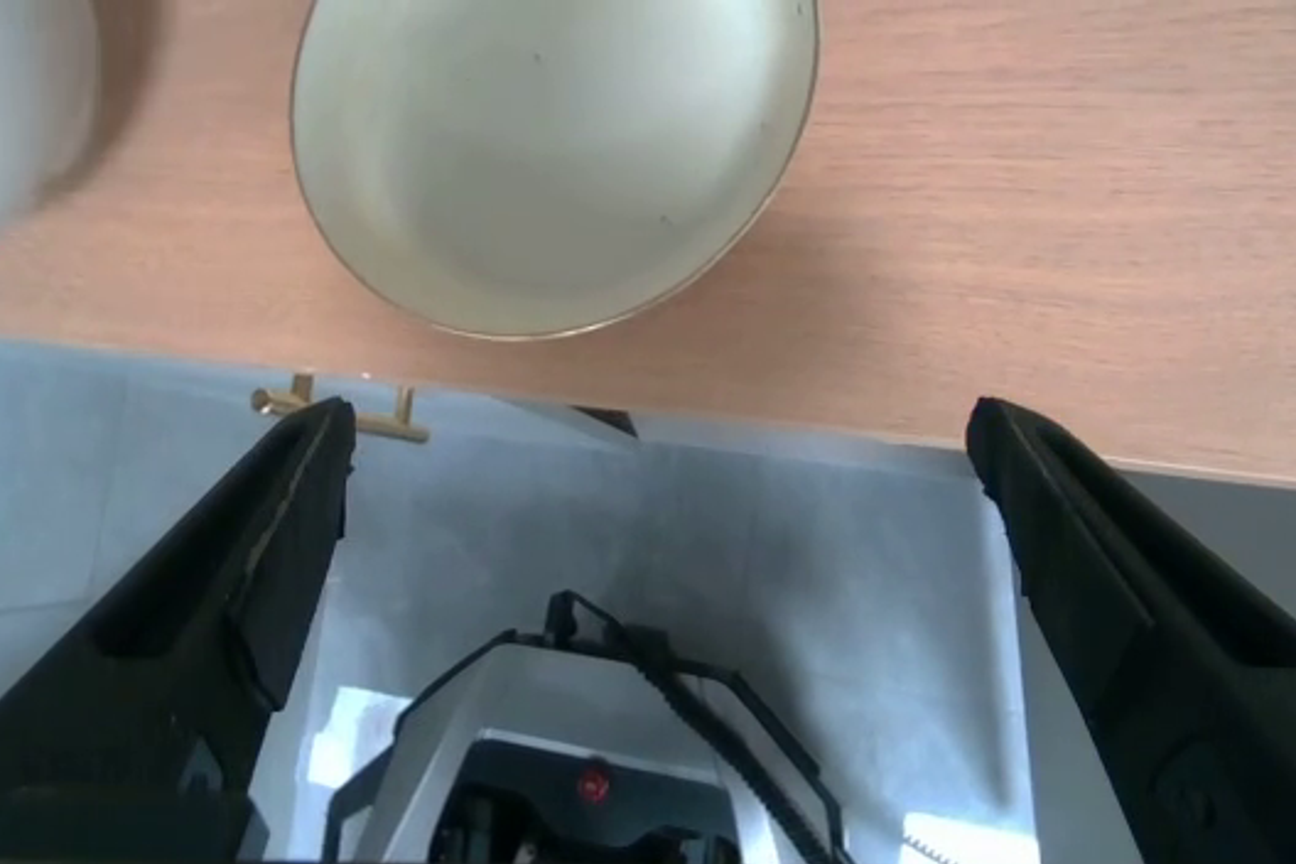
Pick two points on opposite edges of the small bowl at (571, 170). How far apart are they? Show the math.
Actual size ≈ 13.8 cm
Opposite edges: (295, 170), (784, 170)
Size in the image = 784 - 295 = 489 px
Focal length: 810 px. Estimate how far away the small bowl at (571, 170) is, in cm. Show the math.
Distance = focal length · actual size / size in the image = 810 · 13.8 / 489 = 22.9 cm
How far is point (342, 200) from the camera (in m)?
0.238
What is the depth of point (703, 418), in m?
0.214
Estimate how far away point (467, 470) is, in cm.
103.5
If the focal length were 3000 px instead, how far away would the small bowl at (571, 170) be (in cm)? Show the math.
Distance = focal length · actual size / size in the image = 3000 · 13.8 / 489 = 84.7 cm
